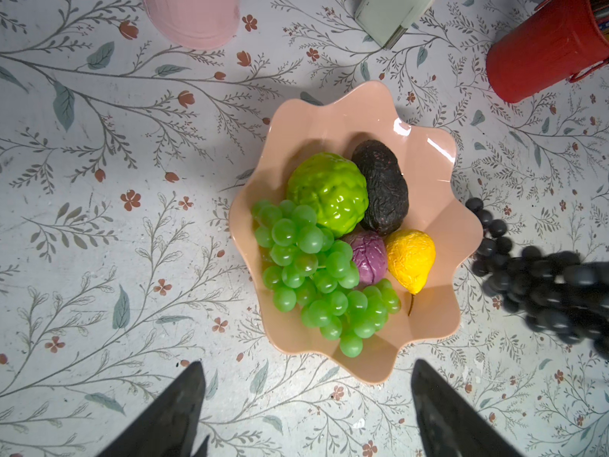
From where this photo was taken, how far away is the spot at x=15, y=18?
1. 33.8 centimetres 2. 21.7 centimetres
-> 2
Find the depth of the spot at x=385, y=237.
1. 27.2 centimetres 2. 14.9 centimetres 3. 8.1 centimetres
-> 1
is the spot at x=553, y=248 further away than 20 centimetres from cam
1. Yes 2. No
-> 1
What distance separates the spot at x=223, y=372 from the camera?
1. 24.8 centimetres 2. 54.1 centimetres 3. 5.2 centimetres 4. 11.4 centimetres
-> 1
